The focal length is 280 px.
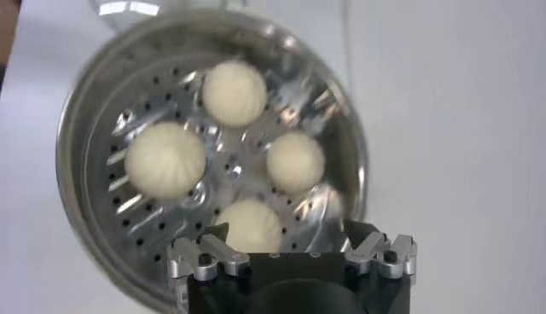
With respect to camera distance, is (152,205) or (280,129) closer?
(152,205)

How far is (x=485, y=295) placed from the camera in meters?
0.37

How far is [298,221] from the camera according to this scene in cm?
35.3

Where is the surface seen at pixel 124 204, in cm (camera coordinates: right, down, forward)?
(-14.9, 4.2, 27.7)

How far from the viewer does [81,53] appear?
0.44 metres

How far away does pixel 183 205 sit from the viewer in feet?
0.99

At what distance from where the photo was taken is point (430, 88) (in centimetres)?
48.2

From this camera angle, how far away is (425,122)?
0.49 meters

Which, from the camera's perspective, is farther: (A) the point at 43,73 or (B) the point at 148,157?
(A) the point at 43,73

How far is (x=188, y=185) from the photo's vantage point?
277mm

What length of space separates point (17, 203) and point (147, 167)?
246 mm

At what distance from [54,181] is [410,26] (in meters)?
0.64

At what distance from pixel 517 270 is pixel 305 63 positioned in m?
0.37

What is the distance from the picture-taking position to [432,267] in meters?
0.44

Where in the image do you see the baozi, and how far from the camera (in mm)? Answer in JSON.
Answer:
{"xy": [165, 160], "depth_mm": 259}

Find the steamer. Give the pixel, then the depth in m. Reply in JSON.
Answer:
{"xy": [85, 128], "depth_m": 0.259}

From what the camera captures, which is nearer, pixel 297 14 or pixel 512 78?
pixel 512 78

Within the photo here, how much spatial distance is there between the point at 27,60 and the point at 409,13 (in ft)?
2.11

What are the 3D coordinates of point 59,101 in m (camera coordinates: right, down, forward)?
(-0.317, -0.090, 0.408)
